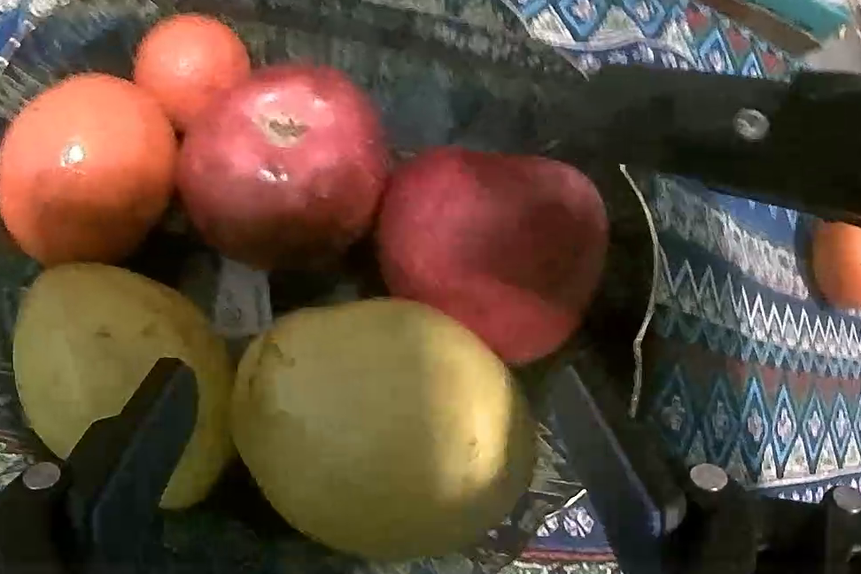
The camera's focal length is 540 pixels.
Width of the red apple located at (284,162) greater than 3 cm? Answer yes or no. Yes
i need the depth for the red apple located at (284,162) The red apple located at (284,162) is at a depth of 0.15 m.
